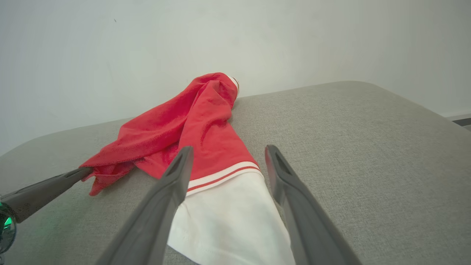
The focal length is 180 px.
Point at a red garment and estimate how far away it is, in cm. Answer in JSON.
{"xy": [185, 122], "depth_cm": 28.2}
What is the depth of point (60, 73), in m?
0.590
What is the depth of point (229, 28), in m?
0.536
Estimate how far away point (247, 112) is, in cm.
37.7
